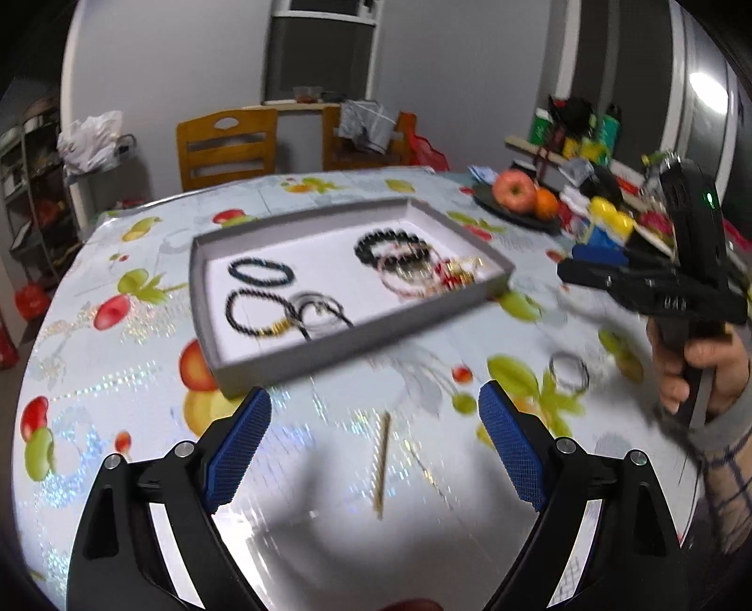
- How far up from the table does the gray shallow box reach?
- I'd say 32 mm.
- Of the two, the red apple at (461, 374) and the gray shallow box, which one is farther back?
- I'd go with the red apple.
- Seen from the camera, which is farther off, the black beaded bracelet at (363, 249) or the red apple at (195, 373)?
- I think the black beaded bracelet.
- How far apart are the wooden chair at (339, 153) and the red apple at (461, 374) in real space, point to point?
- My estimate is 1170 mm.
